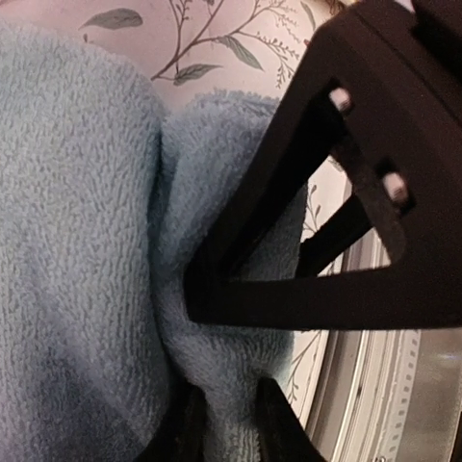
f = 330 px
viewer distance to the pale blue terry towel at (55, 262): 7.0 cm
the pale blue terry towel at (55, 262) in-plane fingertip correction: Left: 4.2 cm; up: 4.9 cm
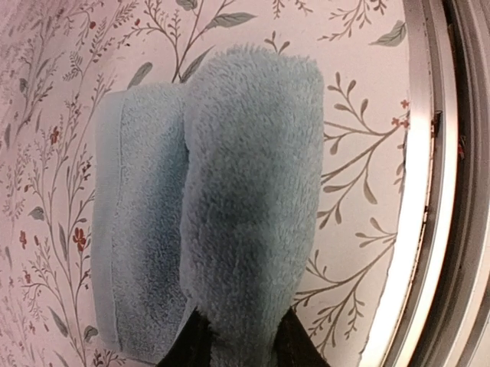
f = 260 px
viewer distance to the blue towel at (148, 315): 11.6 cm
the blue towel at (148, 315) in-plane fingertip correction: Left: 4.9 cm; down: 2.6 cm
